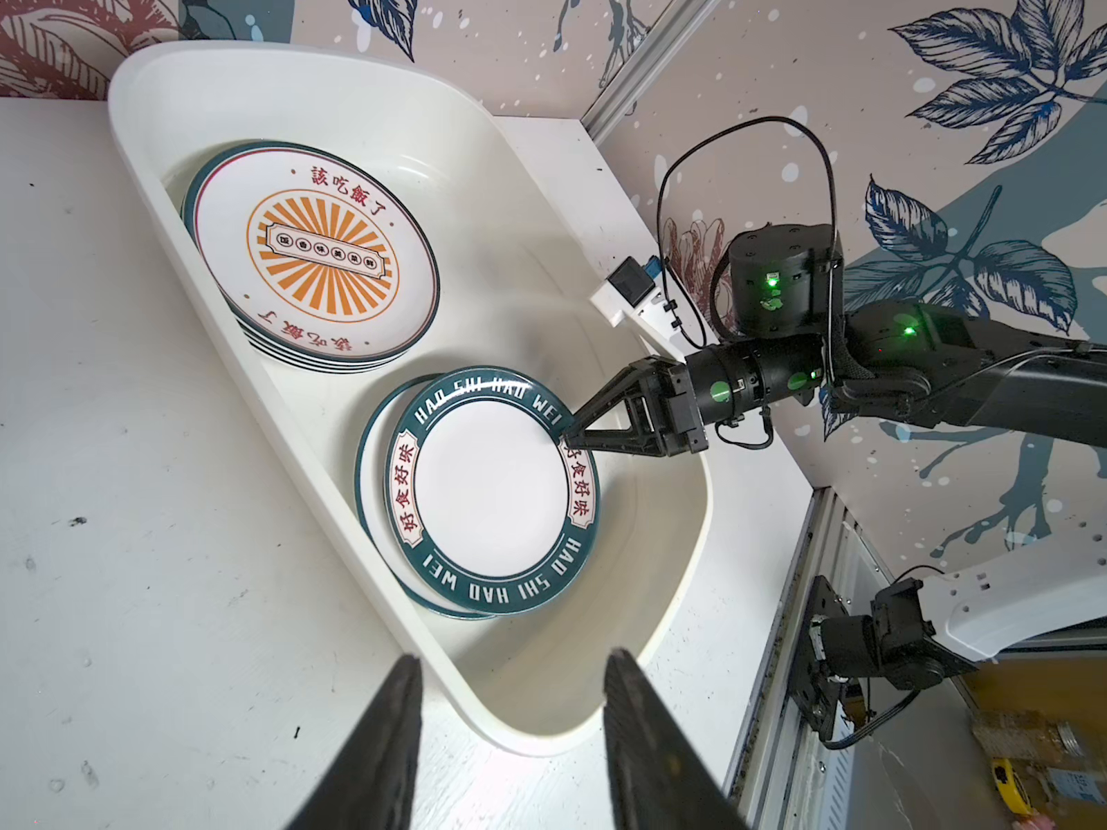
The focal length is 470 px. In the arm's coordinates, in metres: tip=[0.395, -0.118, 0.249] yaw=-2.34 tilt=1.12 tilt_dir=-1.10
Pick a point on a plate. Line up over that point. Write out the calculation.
Plate: pixel (490, 494)
Going straight down, the gripper lands at: (277, 703)
Gap right in the picture ≈ 0.124 m
Gap up in the picture ≈ 0.134 m
Picture right, in the arm's axes = (cos(yaw), sin(yaw)) = (cos(-2.34), sin(-2.34)) = (-0.696, -0.718)
Picture up, in the arm's axes = (-sin(yaw), cos(yaw)) = (0.718, -0.696)
Move = gap right × picture right + gap up × picture up = 0.124 × (-0.696, -0.718) + 0.134 × (0.718, -0.696) = (0.010, -0.182) m
Target = tip + move = (0.395, -0.118) + (0.010, -0.182) = (0.405, -0.300) m
Distance to move = √(0.010² + (-0.182)²) = 0.182 m
Lined up to begin with (within 0.02 m)? 0.182 ≥ 0.02, so no
